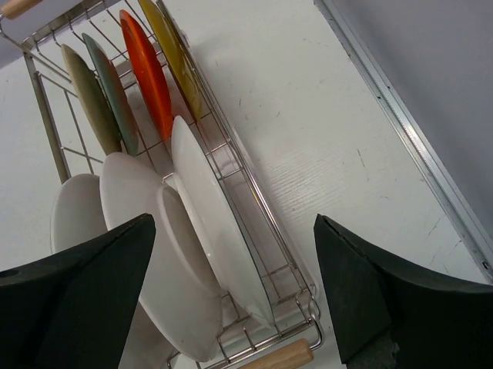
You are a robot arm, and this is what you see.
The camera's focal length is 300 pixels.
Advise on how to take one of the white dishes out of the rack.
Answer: Grip it gently by its upper rim and lift it straight up so that it doesn't knock against its neighbors.
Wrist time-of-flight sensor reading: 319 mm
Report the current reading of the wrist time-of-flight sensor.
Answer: 319 mm
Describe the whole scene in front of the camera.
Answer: A metal wire rack with wooden handles stands on a pale, slightly marked surface, holding several white dishes and a row of colored ones on edge. Two dark gripper fingers reach in from the bottom of the view. A metal strip runs along the right side, with a grey area beyond it.
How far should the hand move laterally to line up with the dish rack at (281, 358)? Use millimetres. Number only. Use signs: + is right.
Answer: 29
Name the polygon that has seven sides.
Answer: A heptagon
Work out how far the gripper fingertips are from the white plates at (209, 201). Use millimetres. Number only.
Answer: 63
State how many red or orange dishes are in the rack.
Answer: One
